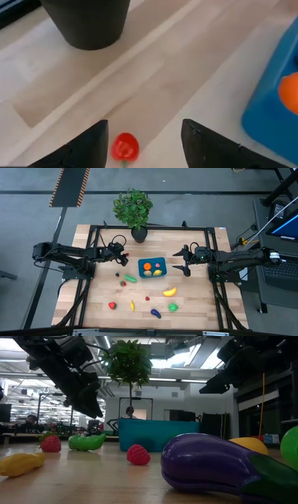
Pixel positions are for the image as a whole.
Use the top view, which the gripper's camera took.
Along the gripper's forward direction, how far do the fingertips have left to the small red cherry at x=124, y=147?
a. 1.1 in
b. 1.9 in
b
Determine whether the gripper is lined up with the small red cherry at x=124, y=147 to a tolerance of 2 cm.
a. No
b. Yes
a
